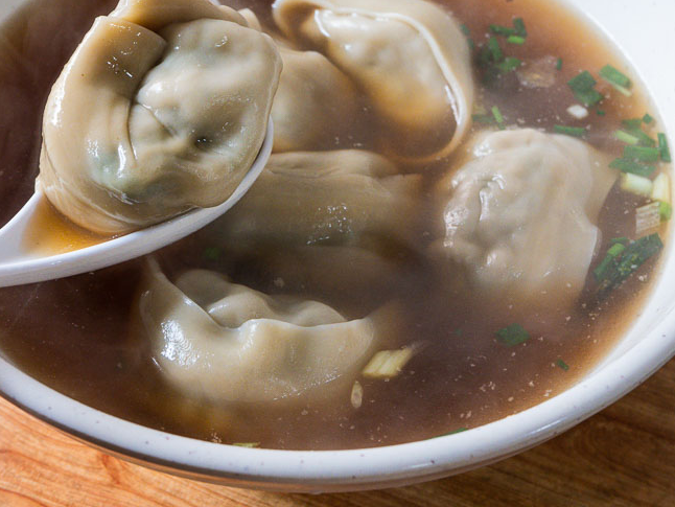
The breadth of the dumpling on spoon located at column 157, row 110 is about 4.8 cm.
